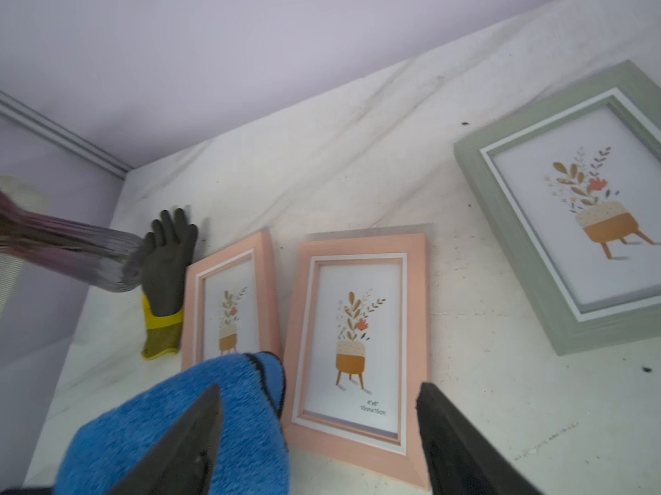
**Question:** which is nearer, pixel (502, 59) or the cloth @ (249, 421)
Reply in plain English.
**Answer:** The cloth @ (249, 421) is nearer.

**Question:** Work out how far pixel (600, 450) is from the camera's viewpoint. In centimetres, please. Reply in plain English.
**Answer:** Its depth is about 19.7 centimeters.

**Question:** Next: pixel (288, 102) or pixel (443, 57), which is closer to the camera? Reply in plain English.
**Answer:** I'd say pixel (443, 57).

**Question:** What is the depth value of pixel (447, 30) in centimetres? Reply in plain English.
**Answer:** Maybe 36.7 centimeters.

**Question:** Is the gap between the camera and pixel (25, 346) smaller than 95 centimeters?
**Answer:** Yes.

